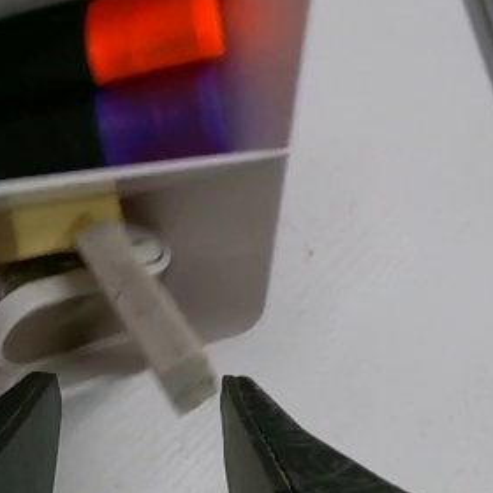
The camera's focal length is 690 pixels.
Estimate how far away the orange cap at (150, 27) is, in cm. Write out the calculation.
Actual size: about 3.3 cm
Endpoints: (87, 43), (221, 11)
Size in pixels = sqrt((221 - 87)^2 + (43 - 11)^2) = 138 px
Distance = focal length * actual size / size in pixels = 690 * 3.3 / 138 = 16.5 cm
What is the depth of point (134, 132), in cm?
17.7
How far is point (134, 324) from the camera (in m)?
0.159
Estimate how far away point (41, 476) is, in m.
0.129
